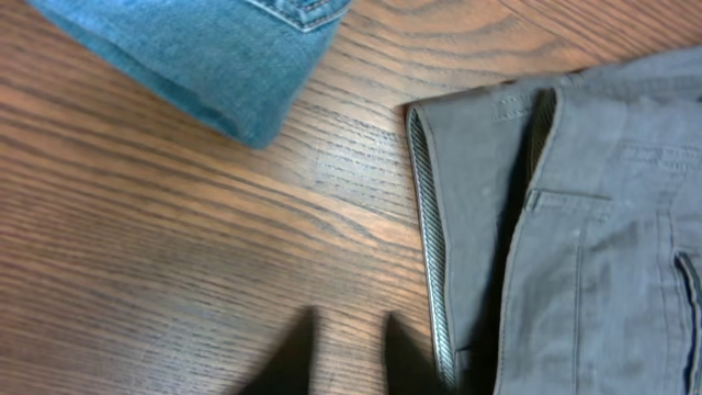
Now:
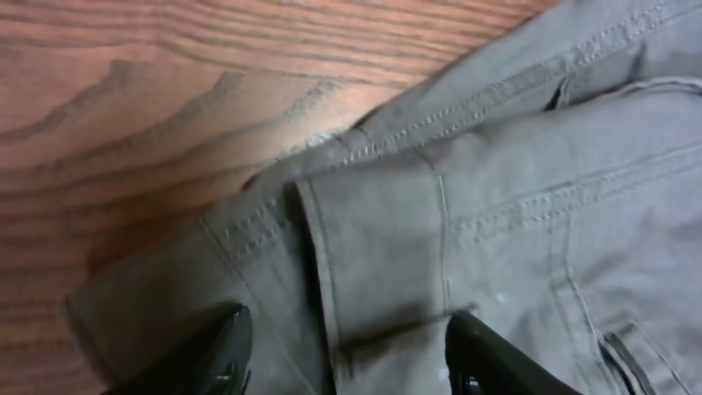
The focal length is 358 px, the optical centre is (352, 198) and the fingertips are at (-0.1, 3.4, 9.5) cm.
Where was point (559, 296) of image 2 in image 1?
[660, 220]
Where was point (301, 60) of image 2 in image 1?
[553, 23]
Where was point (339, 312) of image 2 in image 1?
[545, 166]
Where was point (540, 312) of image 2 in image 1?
[645, 223]
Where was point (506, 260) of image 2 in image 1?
[639, 182]
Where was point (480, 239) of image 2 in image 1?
[632, 160]
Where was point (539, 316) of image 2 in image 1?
[644, 225]
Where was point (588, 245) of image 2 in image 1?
[688, 199]
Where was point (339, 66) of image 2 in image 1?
[572, 34]
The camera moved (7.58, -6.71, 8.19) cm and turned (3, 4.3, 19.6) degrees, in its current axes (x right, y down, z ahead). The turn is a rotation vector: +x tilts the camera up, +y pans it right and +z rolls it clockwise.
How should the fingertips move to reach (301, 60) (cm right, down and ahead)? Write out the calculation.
Match in image 1: (553, 23)
Lens distortion: small
Without the rotation = (553, 23) rotated by (-3, -4.3, -19.6) degrees = (453, 1)
Disparity in x = 453 - 301 = 152 px
Pixels from centre = 453 - 352 = 101 px
Depth = (focal length * move right - pixels from centre * move ahead) / disparity = (358 * 7.58 - 101 * 8.19) / 152 = (2713.64 - 827.19) / 152 = 1886.45 / 152 = 12.4 cm
Right of the camera = (x - centre x) * depth / focal length = (301 - 352) * 12.4 / 358 = -1.8 cm
Down from the camera = (y - centre y) * depth / focal length = (60 - 198) * 12.4 / 358 = -4.8 cm
From the fingertips = (right, down, depth) - fingertips = (-1.8, -4.8, 12.4) - (-0.1, 3.4, 9.5) = (-1.7, -8.2, 2.9) cm
Between the fingers? no
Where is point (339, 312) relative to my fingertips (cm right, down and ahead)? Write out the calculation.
Match in image 1: (545, 166)
Lens distortion: small
Without the rotation = (545, 166) rotated by (-3, -4.3, -19.6) degrees = (493, 130)
Disparity in y = 130 - 312 = -182 px
Pixels from centre = 130 - 198 = -68 px
Depth = (focal length * move down - pixels from centre * move ahead) / disparity = (358 * (-6.71) - (-68) * 8.19) / (-182) = (-2402.18 - (-556.92)) / (-182) = -1845.26 / (-182) = 10.1 cm
Right of the camera = (x - centre x) * depth / focal length = (339 - 352) * 10.1 / 358 = -0.4 cm
Down from the camera = (y - centre y) * depth / focal length = (312 - 198) * 10.1 / 358 = 3.2 cm
From the fingertips = (right, down, depth) - fingertips = (-0.4, 3.2, 10.1) - (-0.1, 3.4, 9.5) = (-0.3, -0.2, 0.6) cm
Between the fingers? maybe
